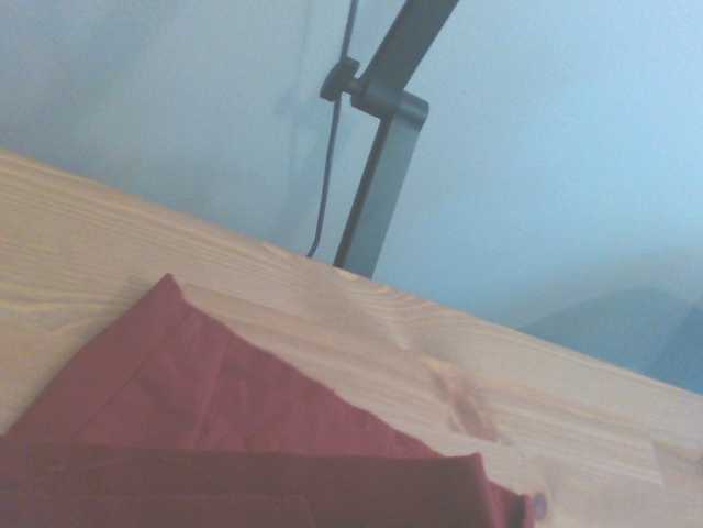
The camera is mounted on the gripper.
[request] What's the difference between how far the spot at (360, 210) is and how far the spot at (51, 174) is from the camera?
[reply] Around 14.2cm
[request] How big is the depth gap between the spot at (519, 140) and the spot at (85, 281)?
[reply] Around 31.7cm
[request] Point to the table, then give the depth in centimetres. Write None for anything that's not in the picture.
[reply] (363, 330), 37.0cm
